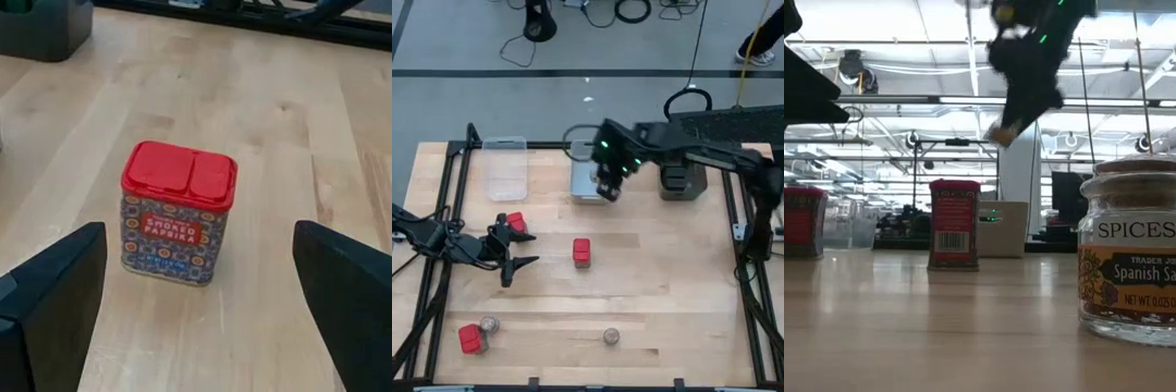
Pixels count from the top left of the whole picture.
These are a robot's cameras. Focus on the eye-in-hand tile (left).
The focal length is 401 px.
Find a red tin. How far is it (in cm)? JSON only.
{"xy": [178, 210], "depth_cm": 22.8}
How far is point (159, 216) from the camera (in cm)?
23.5
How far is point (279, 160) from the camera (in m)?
0.380
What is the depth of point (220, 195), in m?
0.222
